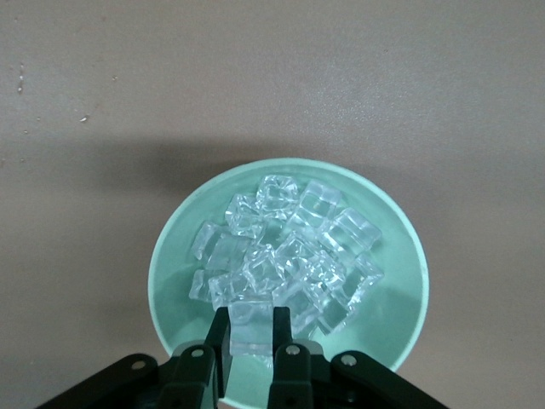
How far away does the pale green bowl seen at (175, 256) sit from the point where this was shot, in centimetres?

17.7 centimetres.

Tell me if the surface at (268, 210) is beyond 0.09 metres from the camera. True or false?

True.

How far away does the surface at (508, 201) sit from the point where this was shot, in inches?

7.8 inches.

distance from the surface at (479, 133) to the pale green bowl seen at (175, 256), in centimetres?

18.7 centimetres.

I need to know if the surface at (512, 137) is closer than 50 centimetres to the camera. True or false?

True.

